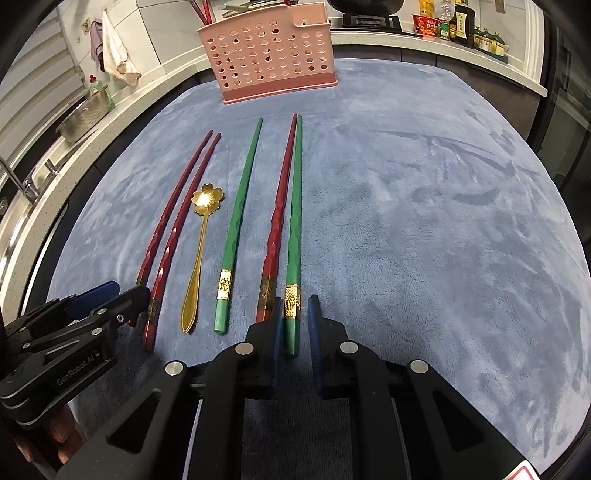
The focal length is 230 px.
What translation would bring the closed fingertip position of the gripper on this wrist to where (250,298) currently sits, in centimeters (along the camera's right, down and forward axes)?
(-2.9, -0.7, 0.3)

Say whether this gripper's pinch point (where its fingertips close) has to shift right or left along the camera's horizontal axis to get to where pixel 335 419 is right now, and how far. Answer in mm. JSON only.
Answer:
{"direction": "right", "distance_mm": 18}

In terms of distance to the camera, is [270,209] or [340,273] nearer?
[340,273]

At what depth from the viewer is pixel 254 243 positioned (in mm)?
151

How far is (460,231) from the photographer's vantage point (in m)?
0.127

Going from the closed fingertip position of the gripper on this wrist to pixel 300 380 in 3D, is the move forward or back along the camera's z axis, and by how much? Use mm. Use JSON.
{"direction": "back", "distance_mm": 26}

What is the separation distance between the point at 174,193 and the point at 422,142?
9.62 inches

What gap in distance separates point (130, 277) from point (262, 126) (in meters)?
0.210

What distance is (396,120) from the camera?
0.669ft

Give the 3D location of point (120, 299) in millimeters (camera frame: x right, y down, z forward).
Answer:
(-117, 34, 115)

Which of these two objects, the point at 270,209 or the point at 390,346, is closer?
the point at 390,346

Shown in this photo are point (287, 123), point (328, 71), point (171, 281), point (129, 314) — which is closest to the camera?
point (129, 314)

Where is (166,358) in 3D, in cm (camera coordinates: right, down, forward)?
(-8.5, 7.2, 11.9)

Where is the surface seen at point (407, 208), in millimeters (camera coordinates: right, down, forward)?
(76, -27, 144)

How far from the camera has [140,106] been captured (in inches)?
15.44

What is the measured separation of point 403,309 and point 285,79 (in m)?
0.331

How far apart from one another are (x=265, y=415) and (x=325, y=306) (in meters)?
0.069

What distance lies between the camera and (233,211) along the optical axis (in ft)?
0.548

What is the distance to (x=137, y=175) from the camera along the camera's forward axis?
0.813 ft

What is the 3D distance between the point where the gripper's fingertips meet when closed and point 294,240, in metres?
0.044

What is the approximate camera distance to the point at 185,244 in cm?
16.3

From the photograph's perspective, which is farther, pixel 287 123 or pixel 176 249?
pixel 287 123

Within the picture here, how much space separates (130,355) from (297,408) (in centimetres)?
12.7

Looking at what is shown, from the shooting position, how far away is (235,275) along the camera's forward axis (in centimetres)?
14.1

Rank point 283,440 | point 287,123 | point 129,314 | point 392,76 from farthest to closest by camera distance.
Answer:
point 392,76
point 287,123
point 129,314
point 283,440

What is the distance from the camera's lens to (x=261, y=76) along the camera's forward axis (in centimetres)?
26.8
